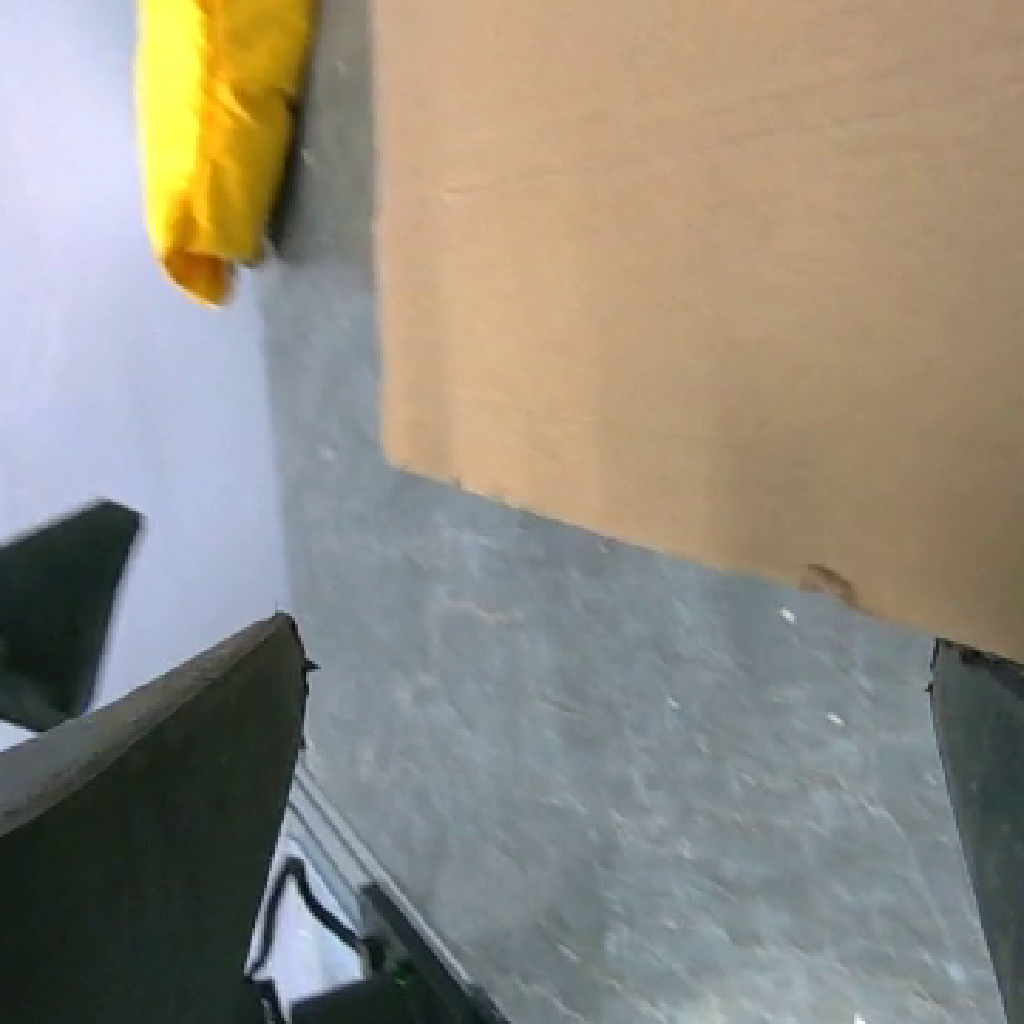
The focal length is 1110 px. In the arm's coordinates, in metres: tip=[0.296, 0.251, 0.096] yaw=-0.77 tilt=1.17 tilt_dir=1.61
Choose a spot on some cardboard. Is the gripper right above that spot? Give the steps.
Cardboard: pixel (997, 242)
Going straight down, the gripper lands at: (760, 621)
Offset right in the picture ≈ 0.039 m
Offset up in the picture ≈ 0.052 m
Picture right, in the arm's axes = (cos(yaw), sin(yaw)) = (cos(-0.77), sin(-0.77)) = (0.718, -0.696)
Picture up, in the arm's axes = (-sin(yaw), cos(yaw)) = (0.696, 0.718)
Move = offset right × picture right + offset up × picture up = 0.039 × (0.718, -0.696) + 0.052 × (0.696, 0.718) = (0.064, 0.010) m
Goal = tip + move = (0.296, 0.251) + (0.064, 0.010) = (0.360, 0.261) m
Distance to move = √(0.064² + 0.010²) = 0.065 m
Lined up (within 0.02 m)? 0.065 ≥ 0.02, so no
